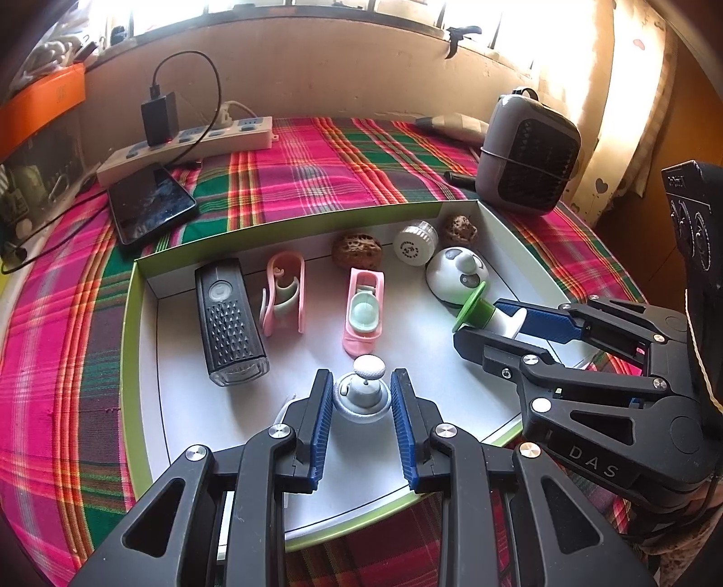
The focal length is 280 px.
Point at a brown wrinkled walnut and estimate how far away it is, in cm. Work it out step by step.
Location: (360, 251)
Edges: (332, 249), (382, 252)
Apparent size = sqrt((382 - 332)^2 + (252 - 249)^2) = 50 px
Real size: about 2.9 cm
Distance = focal length * real size / apparent size = 280 * 2.9 / 50 = 16.2 cm
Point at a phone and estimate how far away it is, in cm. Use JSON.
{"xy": [149, 202], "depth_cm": 18.5}
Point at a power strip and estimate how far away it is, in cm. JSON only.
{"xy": [249, 133], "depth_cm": 26.2}
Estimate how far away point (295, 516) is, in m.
0.090
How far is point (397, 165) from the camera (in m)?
0.293
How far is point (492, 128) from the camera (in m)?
0.211
